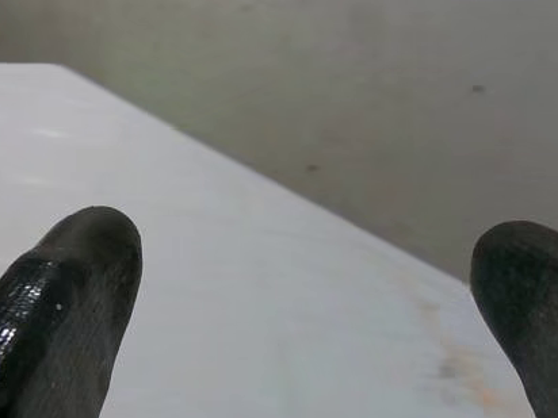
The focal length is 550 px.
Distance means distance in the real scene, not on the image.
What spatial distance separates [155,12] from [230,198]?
57.5cm

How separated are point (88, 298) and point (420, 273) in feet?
1.254

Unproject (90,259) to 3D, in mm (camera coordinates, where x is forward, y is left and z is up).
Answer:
(78, 27, -7)

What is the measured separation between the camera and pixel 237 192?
1.656 ft

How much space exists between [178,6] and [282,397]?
30.39 inches

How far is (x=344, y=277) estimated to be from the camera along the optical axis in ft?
1.325

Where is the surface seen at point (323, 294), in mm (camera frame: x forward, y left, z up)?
(381, -31, -59)

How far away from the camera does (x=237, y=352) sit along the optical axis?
31.1 cm

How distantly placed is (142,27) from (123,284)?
3.119ft

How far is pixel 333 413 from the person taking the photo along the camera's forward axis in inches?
11.10

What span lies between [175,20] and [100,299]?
2.976 feet

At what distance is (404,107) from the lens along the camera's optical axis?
803mm

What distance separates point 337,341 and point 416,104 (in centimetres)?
54.5

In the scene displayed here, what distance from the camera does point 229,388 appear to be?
0.285m

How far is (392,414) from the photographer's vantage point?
11.33 inches

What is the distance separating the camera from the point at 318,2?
0.802 metres

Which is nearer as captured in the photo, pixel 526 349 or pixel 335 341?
pixel 526 349

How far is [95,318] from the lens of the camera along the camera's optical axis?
7.8 centimetres

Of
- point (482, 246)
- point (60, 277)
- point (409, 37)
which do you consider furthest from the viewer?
point (409, 37)

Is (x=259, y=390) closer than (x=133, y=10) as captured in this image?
Yes

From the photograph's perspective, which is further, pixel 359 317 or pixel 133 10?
pixel 133 10

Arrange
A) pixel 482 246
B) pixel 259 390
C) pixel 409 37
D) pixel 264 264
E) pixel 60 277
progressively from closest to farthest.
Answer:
pixel 60 277
pixel 482 246
pixel 259 390
pixel 264 264
pixel 409 37

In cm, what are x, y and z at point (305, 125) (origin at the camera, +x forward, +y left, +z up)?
(84.2, -4.2, 12.9)
